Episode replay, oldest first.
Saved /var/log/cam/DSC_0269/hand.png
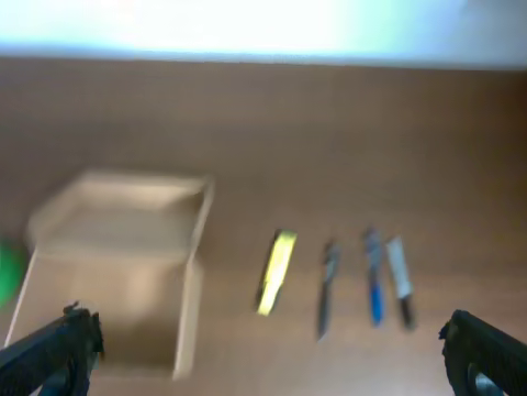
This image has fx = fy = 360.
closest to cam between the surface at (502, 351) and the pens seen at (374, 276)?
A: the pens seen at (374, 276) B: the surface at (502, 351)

B

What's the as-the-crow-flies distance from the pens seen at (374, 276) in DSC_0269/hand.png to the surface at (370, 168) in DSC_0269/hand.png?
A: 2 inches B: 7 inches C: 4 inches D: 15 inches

B

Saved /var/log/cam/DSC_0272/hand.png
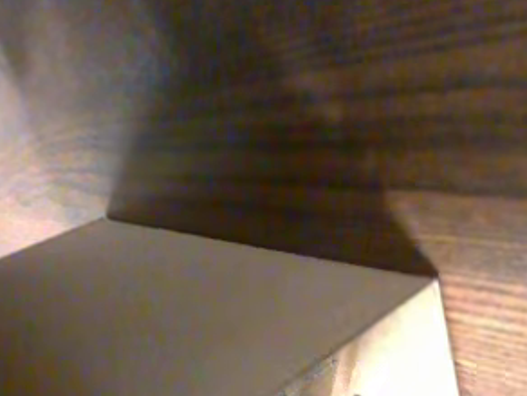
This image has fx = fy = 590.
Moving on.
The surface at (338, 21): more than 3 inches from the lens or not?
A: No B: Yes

B

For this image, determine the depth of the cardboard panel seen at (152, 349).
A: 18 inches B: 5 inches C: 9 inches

B

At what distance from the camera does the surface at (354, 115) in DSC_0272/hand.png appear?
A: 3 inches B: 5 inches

B

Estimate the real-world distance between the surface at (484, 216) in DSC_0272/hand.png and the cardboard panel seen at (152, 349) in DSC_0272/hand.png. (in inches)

3 inches.

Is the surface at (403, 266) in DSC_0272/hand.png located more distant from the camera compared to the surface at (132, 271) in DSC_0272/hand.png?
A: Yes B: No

B

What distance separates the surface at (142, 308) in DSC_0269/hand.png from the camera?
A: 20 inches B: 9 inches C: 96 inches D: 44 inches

A

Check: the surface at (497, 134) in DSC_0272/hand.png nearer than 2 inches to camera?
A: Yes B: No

B

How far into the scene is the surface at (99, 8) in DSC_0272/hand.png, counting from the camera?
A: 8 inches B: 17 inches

A

